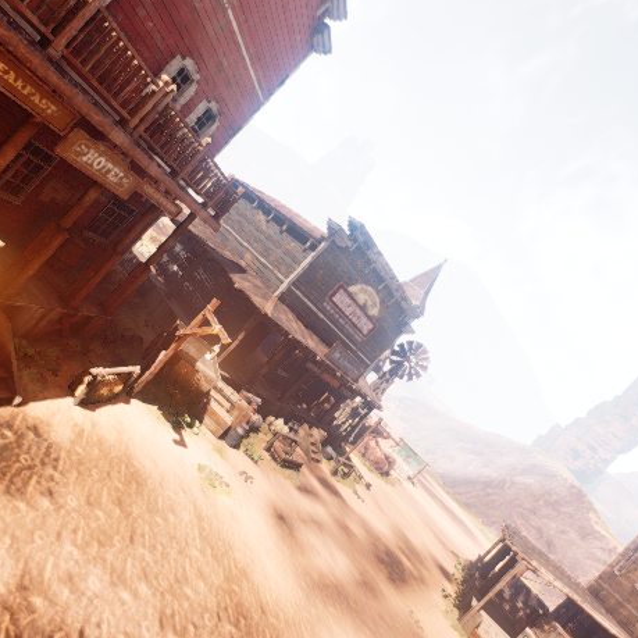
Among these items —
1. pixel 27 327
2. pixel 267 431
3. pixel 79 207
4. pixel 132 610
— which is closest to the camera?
pixel 132 610

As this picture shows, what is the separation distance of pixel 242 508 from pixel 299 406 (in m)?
11.1

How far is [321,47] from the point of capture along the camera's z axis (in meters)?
15.4

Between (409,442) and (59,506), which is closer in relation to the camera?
(59,506)

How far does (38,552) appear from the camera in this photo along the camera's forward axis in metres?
5.70

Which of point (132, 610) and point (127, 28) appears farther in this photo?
point (127, 28)

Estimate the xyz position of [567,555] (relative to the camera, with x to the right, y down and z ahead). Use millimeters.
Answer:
(27745, 26651, 54243)

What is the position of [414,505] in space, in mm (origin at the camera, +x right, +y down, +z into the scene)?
(6558, 13102, 32654)

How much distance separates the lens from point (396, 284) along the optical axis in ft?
73.8

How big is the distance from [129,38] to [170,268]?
45.0 ft

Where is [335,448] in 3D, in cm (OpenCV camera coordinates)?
(79, 718, 2525)

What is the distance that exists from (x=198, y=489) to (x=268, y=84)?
12847 mm

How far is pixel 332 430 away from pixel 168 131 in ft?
63.7

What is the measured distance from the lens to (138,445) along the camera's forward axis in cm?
970

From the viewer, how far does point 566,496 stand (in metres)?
65.0

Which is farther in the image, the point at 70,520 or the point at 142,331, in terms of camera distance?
the point at 142,331

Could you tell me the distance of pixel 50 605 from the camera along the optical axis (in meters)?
5.30

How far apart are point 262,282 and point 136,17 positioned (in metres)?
11.0

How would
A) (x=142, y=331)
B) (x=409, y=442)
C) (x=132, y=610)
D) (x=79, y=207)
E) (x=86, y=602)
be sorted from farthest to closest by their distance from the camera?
(x=409, y=442) > (x=142, y=331) > (x=79, y=207) > (x=132, y=610) > (x=86, y=602)

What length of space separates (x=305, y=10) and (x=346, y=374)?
1443 cm

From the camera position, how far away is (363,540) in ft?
56.2

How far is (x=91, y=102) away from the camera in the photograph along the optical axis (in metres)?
5.93

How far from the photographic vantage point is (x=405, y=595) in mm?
15911
